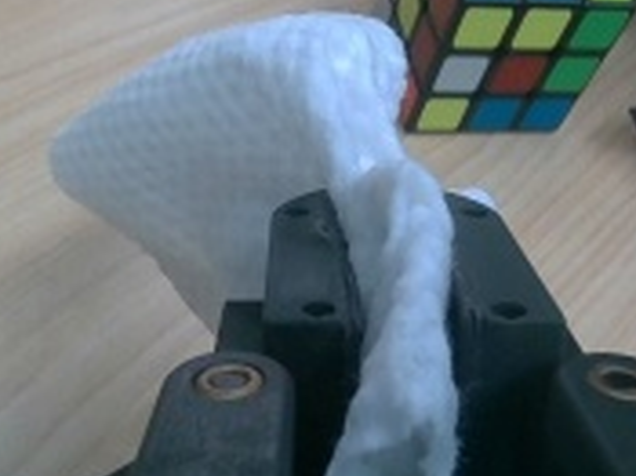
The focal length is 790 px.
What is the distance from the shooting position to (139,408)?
19.4 centimetres

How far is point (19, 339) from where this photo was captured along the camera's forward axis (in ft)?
0.650

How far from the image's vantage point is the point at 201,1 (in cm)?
27.6

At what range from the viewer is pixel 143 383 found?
19.8 cm

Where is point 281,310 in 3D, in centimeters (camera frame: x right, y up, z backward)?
(-0.4, -0.7, -8.1)

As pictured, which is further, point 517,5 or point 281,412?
point 517,5

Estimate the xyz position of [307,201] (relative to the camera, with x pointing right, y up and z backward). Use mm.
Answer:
(-2, 5, -108)

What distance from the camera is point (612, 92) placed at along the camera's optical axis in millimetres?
291

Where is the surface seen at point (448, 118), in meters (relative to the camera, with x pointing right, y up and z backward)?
(0.042, 0.039, -0.256)

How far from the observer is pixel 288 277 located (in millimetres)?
87

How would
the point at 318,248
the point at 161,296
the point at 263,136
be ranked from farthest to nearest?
the point at 161,296, the point at 263,136, the point at 318,248

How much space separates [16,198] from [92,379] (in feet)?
0.195

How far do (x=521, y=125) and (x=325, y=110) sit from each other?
0.171 m

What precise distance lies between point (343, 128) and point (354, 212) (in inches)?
0.58

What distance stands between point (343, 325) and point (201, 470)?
2.3cm

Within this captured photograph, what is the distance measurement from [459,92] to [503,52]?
0.73 inches

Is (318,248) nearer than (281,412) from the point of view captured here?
No

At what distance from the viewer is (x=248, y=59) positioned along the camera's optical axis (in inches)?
4.60

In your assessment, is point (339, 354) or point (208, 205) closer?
point (339, 354)

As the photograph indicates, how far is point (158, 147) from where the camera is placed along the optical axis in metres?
0.138

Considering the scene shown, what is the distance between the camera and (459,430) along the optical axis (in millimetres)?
81

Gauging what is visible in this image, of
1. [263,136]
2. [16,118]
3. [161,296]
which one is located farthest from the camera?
[16,118]

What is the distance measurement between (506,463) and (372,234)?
30 mm
